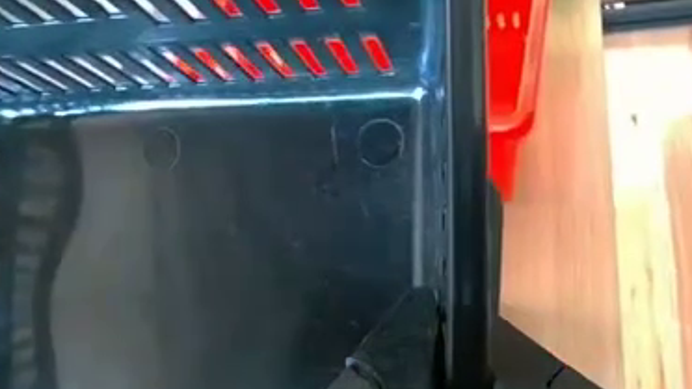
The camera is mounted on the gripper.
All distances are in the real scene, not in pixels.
From point [505, 254], how far is point [175, 147]? Reply in plain English.

About 4.9 inches.

Figure out the depth difference between point [505, 254] and the closer point [175, 147]
Reply in plain English.

Roughly 1.8 inches farther from the camera.

In this picture, how far from the camera is point [77, 54]? Reply in plain English.

Estimated at 6.3 inches.

In this photo, does point [317, 324] lie less than 3.9 inches from the point the shot was taken from?

no

Depth estimate for point [259, 69], please. Reply in plain English.

Roughly 6.3 inches.

